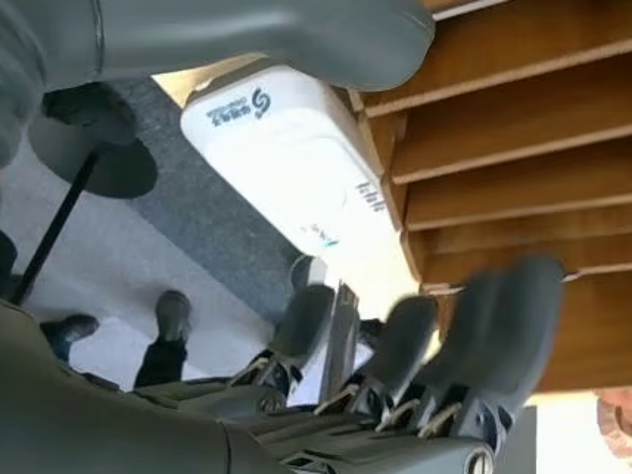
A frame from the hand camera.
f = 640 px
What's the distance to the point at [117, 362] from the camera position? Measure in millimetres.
2672 mm
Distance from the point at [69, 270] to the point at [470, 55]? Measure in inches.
82.4 in
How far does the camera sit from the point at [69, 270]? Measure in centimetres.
214.5 cm
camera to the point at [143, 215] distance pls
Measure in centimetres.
184.5 cm
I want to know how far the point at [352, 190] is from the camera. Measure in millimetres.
355 mm
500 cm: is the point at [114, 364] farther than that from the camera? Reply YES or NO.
NO
